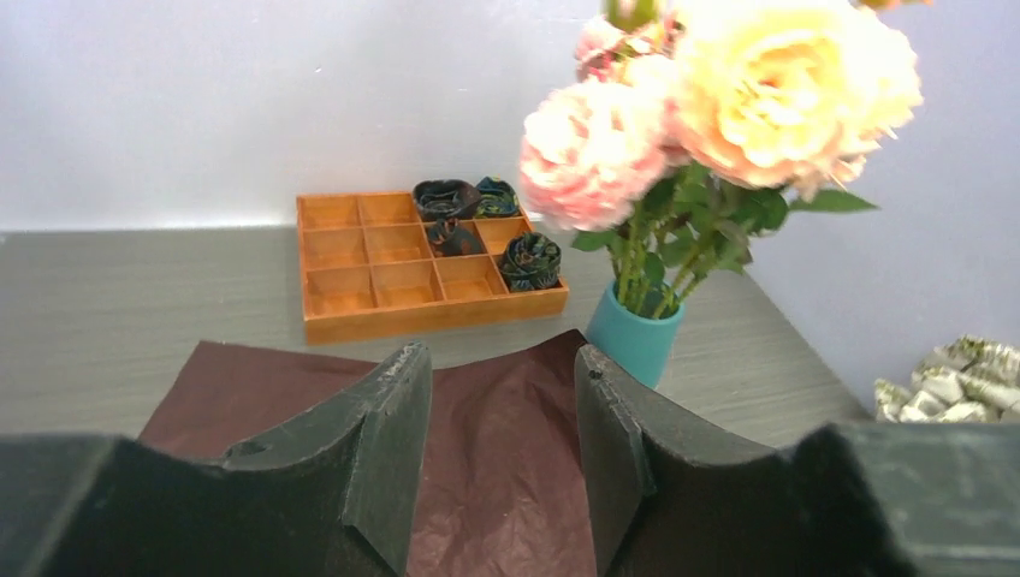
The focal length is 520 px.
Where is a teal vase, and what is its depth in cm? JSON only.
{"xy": [635, 339], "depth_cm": 45.7}
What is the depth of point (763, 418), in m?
0.665
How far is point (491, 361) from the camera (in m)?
0.616
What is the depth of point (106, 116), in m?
0.646
